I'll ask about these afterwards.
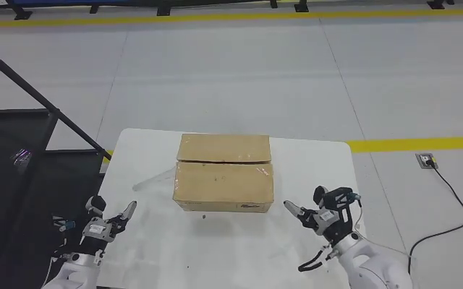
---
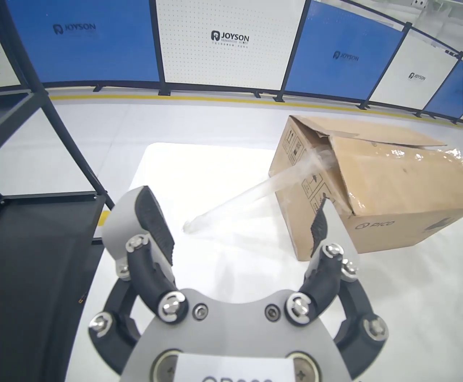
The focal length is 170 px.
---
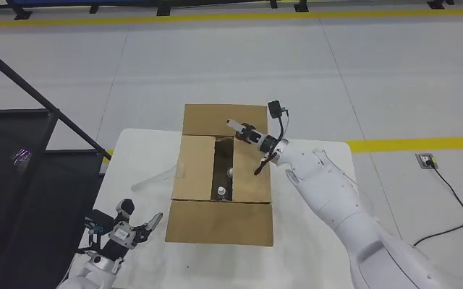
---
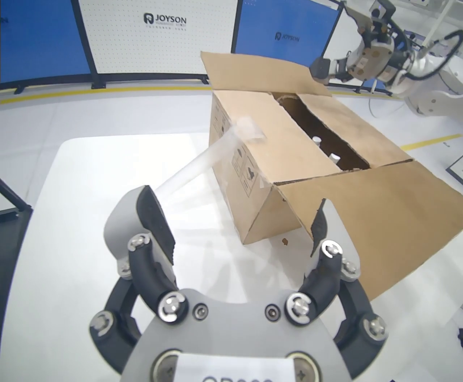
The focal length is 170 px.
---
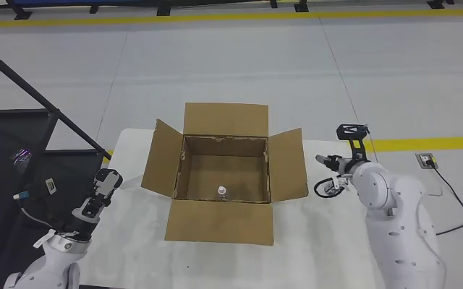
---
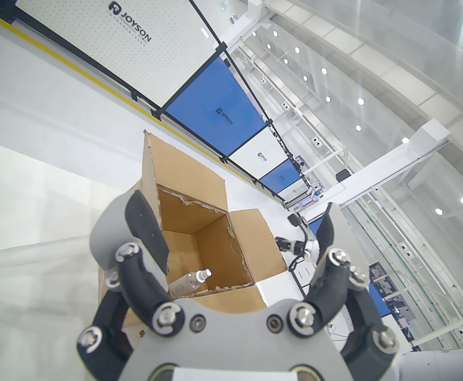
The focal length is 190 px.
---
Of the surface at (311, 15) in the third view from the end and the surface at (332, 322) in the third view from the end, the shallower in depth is the surface at (332, 322) in the third view from the end.
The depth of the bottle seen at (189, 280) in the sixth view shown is 37.7cm.
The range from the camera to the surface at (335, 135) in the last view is 616.0cm.
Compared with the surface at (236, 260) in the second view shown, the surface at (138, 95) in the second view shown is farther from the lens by 166.6cm.
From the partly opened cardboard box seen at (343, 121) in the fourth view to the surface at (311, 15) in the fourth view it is 265.0cm.
